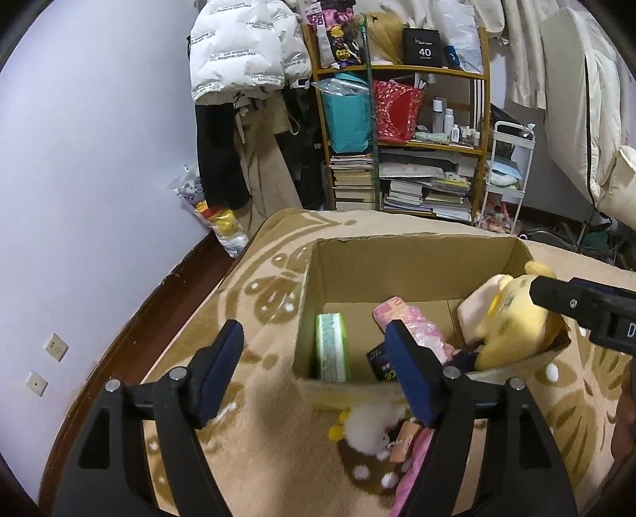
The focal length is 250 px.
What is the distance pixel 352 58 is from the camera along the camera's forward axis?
0.711 meters

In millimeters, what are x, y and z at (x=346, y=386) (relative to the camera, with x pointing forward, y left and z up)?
(138, -20, -80)

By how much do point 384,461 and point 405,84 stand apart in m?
1.063

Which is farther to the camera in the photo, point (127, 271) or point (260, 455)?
point (127, 271)

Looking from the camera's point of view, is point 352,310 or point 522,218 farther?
point 522,218

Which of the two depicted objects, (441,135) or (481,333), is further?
(441,135)

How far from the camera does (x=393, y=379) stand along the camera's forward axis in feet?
0.684

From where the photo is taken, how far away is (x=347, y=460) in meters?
0.179

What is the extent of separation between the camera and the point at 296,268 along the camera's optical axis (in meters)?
0.410

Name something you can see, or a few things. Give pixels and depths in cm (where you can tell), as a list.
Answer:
- green tissue pack (332, 346): 21.6 cm
- white trolley (508, 175): 73.9 cm
- pink packet (413, 322): 25.4 cm
- beige patterned blanket (254, 445): 19.6 cm
- wall (80, 158)
- open cardboard box (397, 254): 24.9 cm

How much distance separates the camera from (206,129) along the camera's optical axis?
776 millimetres

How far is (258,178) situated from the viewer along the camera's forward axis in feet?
3.312

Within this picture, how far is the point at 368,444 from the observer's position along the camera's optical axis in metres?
0.162

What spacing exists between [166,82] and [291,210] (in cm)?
88.7

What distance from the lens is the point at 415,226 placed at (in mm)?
452

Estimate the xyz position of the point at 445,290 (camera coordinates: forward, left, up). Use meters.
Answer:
(0.280, -0.166, -0.039)

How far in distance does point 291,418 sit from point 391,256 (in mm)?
203

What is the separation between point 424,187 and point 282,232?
0.792 meters
